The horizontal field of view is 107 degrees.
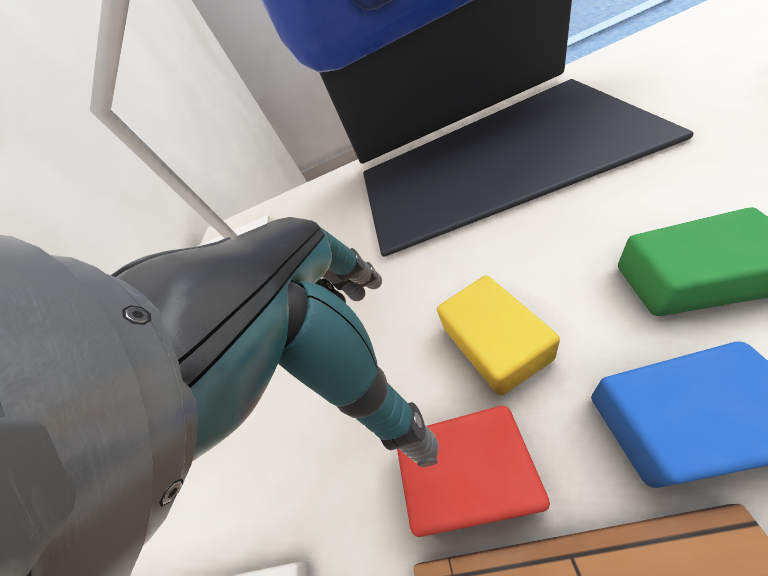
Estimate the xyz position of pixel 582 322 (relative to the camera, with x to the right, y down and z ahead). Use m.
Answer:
(0.205, 0.036, 0.294)

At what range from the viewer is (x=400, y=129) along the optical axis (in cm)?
60.1

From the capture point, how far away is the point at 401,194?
0.523 m

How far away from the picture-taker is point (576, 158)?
420 mm

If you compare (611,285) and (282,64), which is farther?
(282,64)

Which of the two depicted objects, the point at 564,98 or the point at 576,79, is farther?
the point at 576,79

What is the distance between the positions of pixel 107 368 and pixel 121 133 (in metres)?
0.368

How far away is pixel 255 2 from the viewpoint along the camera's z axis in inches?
65.65

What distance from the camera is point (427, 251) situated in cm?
43.1

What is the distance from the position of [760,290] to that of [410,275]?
12.97 inches

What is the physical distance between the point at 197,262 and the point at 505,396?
290mm

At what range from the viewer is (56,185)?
503mm

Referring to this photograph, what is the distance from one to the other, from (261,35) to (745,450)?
2514mm

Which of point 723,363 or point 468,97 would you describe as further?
point 468,97

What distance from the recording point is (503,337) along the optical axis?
0.263 m

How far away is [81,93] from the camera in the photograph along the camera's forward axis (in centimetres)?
60.7

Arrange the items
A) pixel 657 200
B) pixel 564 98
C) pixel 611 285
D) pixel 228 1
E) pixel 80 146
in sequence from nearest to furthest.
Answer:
pixel 611 285, pixel 657 200, pixel 564 98, pixel 80 146, pixel 228 1

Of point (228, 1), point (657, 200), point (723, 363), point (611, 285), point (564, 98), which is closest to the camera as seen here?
point (723, 363)

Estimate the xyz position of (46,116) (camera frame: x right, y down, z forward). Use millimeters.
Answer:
(-623, -317, 526)

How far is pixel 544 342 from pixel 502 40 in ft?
1.861

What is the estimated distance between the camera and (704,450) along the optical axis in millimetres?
177

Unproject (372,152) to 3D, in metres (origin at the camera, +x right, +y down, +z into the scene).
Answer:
(-0.025, -0.298, 0.627)

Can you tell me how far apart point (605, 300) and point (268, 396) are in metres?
0.414
